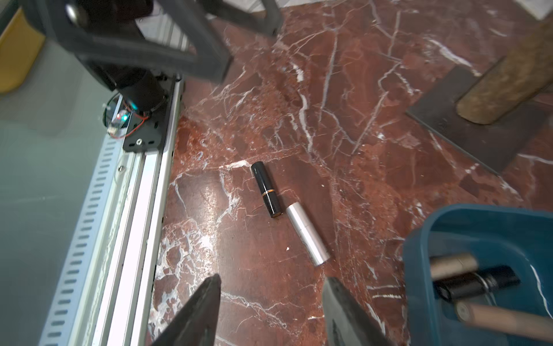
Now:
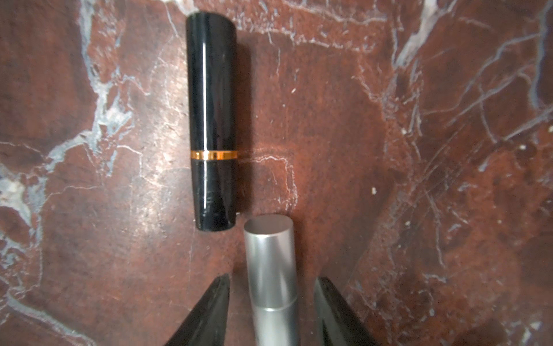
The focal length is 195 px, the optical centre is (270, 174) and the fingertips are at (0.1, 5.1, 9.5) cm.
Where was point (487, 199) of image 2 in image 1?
[361, 171]
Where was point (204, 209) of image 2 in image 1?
[271, 207]
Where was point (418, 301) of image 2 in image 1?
[365, 216]
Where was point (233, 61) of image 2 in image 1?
[265, 169]
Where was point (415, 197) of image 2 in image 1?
[337, 181]
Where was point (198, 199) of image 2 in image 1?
[269, 205]
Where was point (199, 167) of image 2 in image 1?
[266, 196]
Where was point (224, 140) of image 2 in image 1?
[270, 187]
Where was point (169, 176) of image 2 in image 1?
[256, 211]
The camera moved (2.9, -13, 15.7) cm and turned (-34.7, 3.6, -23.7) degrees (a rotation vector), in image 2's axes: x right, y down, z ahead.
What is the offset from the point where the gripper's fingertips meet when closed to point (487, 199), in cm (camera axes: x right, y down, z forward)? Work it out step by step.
Match in image 1: (361, 171)
Lens distortion: small
With the camera's turn undone = (361, 171) rotated by (34.7, -3.6, 23.7) degrees = (378, 85)
Disparity in y = 85 - 199 = -114 px
Pixels from centre = 85 - 174 = -89 px
Depth = (focal length × move down - pixels from centre × move ahead) / disparity = (195 × (-13) - (-89) × 15.7) / (-114) = (-2535 - (-1397.3)) / (-114) = -1137.7 / (-114) = 10.0 cm
Right of the camera = (x - centre x) × depth / focal length = (487 - 270) × 10.0 / 195 = 11.1 cm
Down from the camera = (y - centre y) × depth / focal length = (199 - 174) × 10.0 / 195 = 1.3 cm
Offset = (right, down, depth) - fingertips = (11.1, 1.3, 10.0) - (0.1, 5.1, 9.5) = (11.0, -3.8, 0.5) cm
Between the fingers? no
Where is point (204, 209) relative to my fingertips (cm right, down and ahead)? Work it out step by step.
Match in image 1: (271, 207)
Lens distortion: small
With the camera's turn undone = (271, 207) rotated by (34.7, -3.6, 23.7) degrees = (270, 81)
Disparity in y = 81 - 209 = -128 px
Pixels from centre = 81 - 174 = -93 px
Depth = (focal length × move down - pixels from centre × move ahead) / disparity = (195 × (-13) - (-93) × 15.7) / (-128) = (-2535 - (-1460.1)) / (-128) = -1074.9 / (-128) = 8.4 cm
Right of the camera = (x - centre x) × depth / focal length = (204 - 270) × 8.4 / 195 = -2.8 cm
Down from the camera = (y - centre y) × depth / focal length = (209 - 174) × 8.4 / 195 = 1.5 cm
Offset = (right, down, depth) - fingertips = (-2.8, 1.5, 8.4) - (0.1, 5.1, 9.5) = (-2.9, -3.6, -1.1) cm
Between the fingers? no
